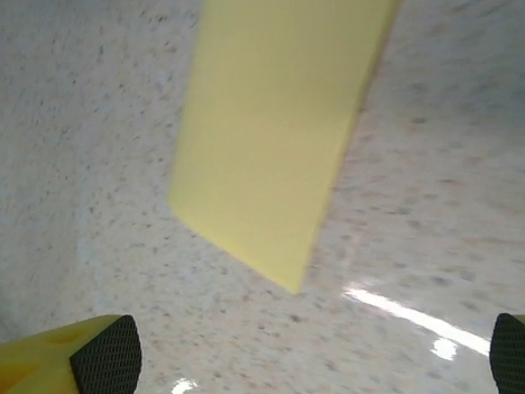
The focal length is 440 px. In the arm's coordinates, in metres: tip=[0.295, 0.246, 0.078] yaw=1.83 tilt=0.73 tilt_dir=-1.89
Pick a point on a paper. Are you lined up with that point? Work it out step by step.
Paper: at (286, 91)
Where the gripper would land if lowered straight down: (438, 260)
Error right in the picture ≈ -0.065 m
Error up in the picture ≈ 0.061 m
Picture right, in the arm's axes = (cos(yaw), sin(yaw)) = (cos(1.83), sin(1.83)) = (-0.256, 0.967)
Picture up, in the arm's axes = (-sin(yaw), cos(yaw)) = (-0.967, -0.256)
Move = error right × picture right + error up × picture up = -0.065 × (-0.256, 0.967) + 0.061 × (-0.967, -0.256) = (-0.042, -0.078) m
Goal = tip + move = (0.295, 0.246) + (-0.042, -0.078) = (0.253, 0.168) m
Length of the move = √((-0.042)² + (-0.078)²) = 0.089 m
Lined up (within 0.02 m)? 0.089 ≥ 0.02, so no
